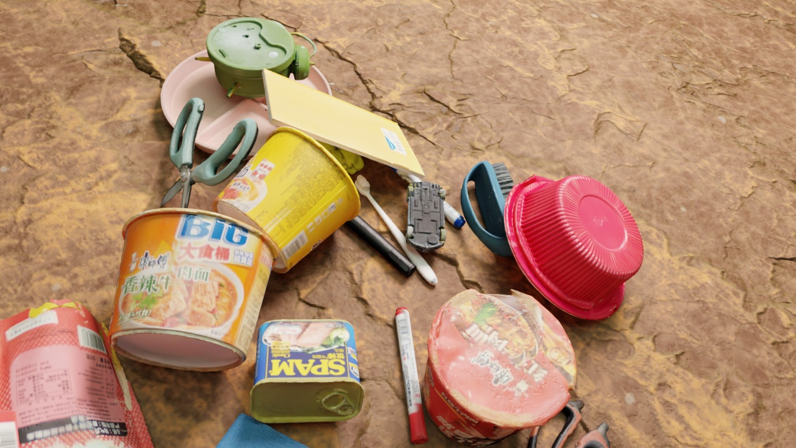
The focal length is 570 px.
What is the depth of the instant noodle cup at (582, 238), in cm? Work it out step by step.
Edge pixels: (577, 175), (577, 317)
True size parallel to the image plane ≈ 16.9 cm
Apparent size = 317 - 175 = 142 px
Distance = focal length × true size / apparent size = 570 × 16.9 / 142 = 67.8 cm
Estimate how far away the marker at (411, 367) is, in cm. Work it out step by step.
Edge pixels: (401, 307), (420, 443)
True size parallel to the image plane ≈ 14.3 cm
Apparent size = √((420 - 401)² + (443 - 307)²) = 137 px
Distance = focal length × true size / apparent size = 570 × 14.3 / 137 = 59.5 cm
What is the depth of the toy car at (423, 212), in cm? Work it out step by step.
Edge pixels: (425, 181), (425, 251)
True size parallel to the image plane ≈ 8.7 cm
Apparent size = 251 - 181 = 70 px
Distance = focal length × true size / apparent size = 570 × 8.7 / 70 = 70.8 cm
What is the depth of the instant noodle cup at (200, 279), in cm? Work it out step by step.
Edge pixels: (116, 288), (266, 288)
True size parallel to the image plane ≈ 14.2 cm
Apparent size = 266 - 116 = 150 px
Distance = focal length × true size / apparent size = 570 × 14.2 / 150 = 54.0 cm
